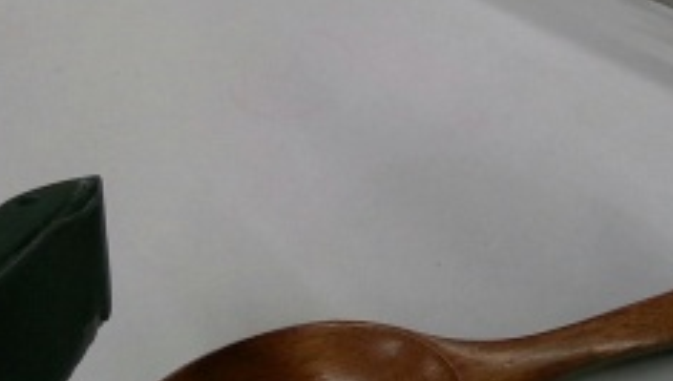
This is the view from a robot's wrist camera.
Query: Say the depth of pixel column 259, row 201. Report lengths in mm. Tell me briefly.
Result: Approximately 161 mm.
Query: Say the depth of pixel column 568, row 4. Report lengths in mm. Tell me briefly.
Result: Approximately 188 mm.
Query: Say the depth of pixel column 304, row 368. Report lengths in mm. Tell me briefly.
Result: Approximately 122 mm.
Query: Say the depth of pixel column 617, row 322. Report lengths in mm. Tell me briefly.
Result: Approximately 119 mm.
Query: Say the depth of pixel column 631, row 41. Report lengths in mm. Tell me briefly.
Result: Approximately 174 mm.
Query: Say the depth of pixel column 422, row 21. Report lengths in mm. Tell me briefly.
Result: Approximately 193 mm.
